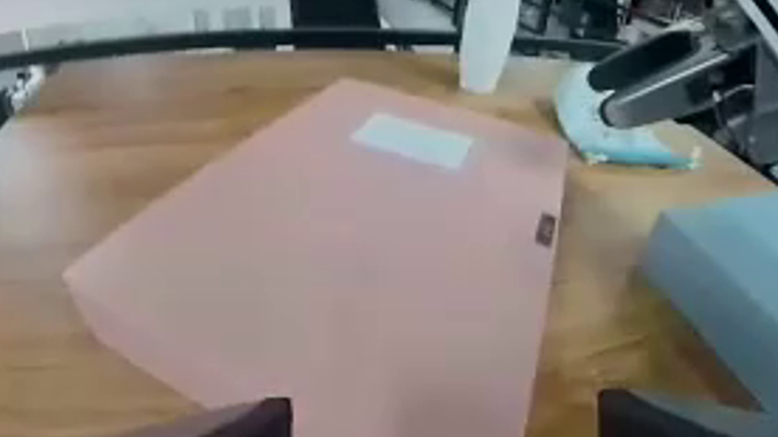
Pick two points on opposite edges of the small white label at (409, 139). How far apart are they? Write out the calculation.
Physical size ≈ 9.0 cm
Endpoints: (361, 126), (467, 155)
Size in pixels = √((467 − 361)² + (155 − 126)²) = 110 px
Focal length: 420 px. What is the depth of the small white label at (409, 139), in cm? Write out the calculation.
Depth = focal length × physical size / size in pixels = 420 × 9.0 / 110 = 34.4 cm
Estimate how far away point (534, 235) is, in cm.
26.5
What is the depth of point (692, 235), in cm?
29.7
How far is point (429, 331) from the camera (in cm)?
19.3
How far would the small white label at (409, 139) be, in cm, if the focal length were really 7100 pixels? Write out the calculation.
Depth = focal length × physical size / size in pixels = 7100 × 9.0 / 110 = 580.9 cm
